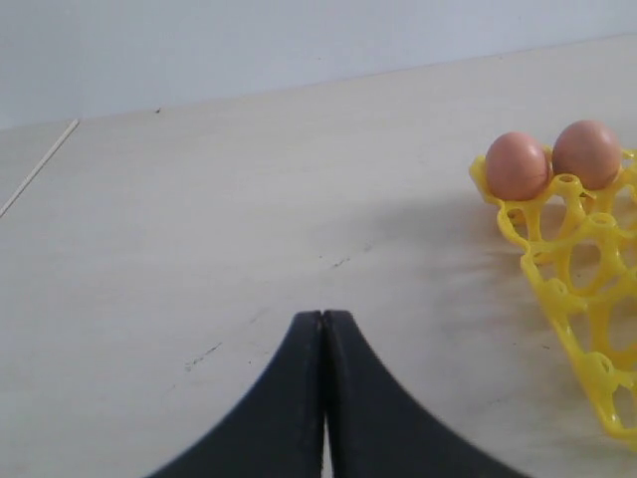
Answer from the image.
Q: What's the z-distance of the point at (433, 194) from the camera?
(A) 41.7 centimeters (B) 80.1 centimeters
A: (A) 41.7 centimeters
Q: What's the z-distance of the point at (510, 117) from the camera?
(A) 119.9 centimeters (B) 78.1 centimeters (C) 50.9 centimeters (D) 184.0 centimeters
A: (C) 50.9 centimeters
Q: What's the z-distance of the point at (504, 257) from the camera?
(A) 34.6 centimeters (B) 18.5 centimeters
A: (A) 34.6 centimeters
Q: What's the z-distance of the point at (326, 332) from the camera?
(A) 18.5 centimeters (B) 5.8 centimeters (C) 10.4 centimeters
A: (C) 10.4 centimeters
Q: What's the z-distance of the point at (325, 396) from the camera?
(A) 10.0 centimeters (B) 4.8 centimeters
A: (A) 10.0 centimeters
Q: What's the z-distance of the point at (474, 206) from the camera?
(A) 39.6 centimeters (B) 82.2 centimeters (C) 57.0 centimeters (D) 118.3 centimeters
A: (A) 39.6 centimeters
